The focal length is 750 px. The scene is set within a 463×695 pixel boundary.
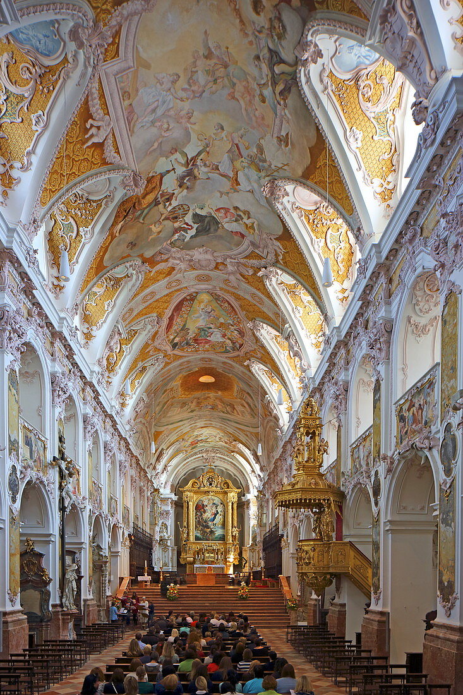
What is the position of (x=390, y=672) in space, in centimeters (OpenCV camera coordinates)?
(282, 575, 1326)

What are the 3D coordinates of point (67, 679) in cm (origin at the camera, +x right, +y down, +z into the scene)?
(-332, 673, 1520)

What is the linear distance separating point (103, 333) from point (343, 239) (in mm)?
9758

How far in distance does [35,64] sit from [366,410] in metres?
11.2

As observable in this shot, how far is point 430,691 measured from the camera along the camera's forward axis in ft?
33.6

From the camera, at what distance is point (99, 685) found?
9.30m

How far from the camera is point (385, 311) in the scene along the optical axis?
49.8 ft

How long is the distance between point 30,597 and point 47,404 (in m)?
4.52

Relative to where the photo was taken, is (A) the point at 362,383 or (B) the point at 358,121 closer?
(B) the point at 358,121

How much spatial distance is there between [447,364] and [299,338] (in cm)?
1446

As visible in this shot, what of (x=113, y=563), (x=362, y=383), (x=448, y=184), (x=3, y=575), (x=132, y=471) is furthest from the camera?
(x=132, y=471)

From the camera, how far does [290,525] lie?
1164 inches

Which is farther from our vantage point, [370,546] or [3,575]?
[370,546]

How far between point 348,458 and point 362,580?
3247mm

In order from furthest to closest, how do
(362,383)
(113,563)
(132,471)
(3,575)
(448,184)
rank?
(132,471) > (113,563) > (362,383) > (3,575) > (448,184)

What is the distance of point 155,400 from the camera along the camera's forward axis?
127ft

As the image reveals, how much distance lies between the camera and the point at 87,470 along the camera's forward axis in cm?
2434

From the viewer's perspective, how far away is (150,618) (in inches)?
1104

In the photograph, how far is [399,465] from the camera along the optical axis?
553 inches

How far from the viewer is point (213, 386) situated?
1594 inches

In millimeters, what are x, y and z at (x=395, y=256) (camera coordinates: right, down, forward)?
(3249, -1800, 14883)

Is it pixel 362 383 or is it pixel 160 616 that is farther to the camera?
pixel 160 616

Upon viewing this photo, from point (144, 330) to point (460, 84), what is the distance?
68.6ft
